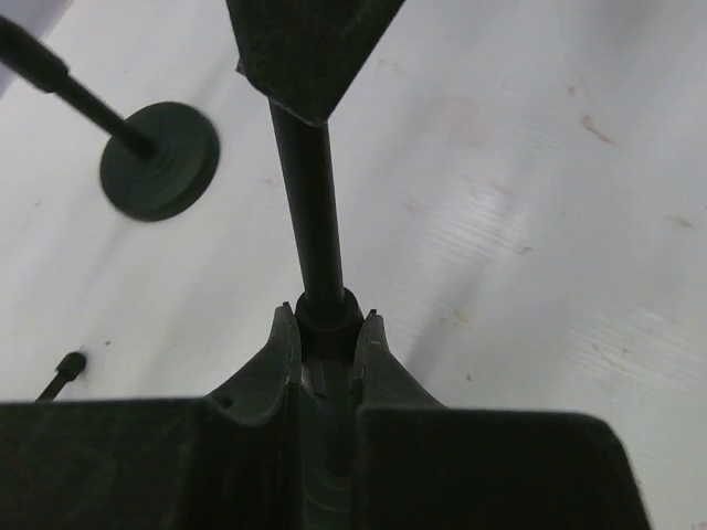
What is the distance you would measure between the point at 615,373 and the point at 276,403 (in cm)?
24.5

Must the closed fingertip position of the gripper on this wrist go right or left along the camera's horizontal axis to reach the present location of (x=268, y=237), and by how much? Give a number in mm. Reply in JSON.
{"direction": "left", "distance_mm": 60}

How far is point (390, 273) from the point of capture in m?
0.300

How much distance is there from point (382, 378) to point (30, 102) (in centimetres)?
52.9

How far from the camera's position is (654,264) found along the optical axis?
26.2cm

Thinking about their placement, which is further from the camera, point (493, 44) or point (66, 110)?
point (66, 110)

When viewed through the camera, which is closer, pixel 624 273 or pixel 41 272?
pixel 624 273

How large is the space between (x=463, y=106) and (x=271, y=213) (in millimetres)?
167

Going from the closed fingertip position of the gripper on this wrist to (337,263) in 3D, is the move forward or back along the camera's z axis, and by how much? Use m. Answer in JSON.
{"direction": "back", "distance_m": 0.032}

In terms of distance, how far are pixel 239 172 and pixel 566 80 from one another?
258 mm

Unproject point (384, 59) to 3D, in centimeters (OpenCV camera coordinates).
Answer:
(2.3, -17.3, 35.2)

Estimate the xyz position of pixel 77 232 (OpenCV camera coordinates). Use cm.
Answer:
(-24.5, -3.3, 37.6)

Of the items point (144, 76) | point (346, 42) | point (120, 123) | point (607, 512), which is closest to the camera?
point (607, 512)

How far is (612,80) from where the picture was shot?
30.2 cm

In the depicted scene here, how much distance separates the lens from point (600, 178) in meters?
0.285

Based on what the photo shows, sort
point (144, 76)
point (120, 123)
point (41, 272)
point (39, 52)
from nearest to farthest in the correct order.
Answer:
1. point (39, 52)
2. point (120, 123)
3. point (41, 272)
4. point (144, 76)

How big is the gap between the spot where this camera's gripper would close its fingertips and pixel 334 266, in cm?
3.9

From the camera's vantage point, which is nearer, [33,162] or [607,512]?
[607,512]

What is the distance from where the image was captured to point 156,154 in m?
0.357

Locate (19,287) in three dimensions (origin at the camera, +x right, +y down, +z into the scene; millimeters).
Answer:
(-296, 15, 375)

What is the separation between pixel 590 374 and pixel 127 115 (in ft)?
1.432

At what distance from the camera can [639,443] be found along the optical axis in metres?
0.239

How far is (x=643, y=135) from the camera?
0.286 meters

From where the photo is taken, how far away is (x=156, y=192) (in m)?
0.350

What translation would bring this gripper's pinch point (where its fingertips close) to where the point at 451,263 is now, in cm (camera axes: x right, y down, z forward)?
(7.0, -2.3, 14.3)

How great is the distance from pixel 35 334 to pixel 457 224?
1.156 ft

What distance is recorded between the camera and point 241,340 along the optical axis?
0.312 metres
